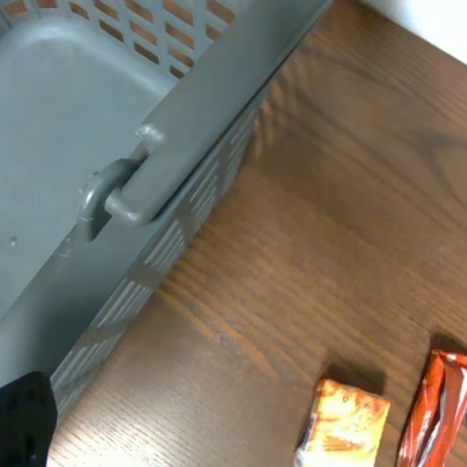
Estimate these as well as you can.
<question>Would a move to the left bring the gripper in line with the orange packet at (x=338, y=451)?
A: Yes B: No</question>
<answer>B</answer>
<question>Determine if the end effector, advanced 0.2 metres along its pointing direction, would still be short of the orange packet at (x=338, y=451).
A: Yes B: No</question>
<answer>B</answer>
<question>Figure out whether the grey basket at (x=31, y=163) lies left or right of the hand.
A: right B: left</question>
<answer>B</answer>
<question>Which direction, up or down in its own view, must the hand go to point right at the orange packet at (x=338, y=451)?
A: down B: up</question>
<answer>A</answer>
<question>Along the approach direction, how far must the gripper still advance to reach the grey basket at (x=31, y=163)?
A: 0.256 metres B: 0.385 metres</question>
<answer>A</answer>
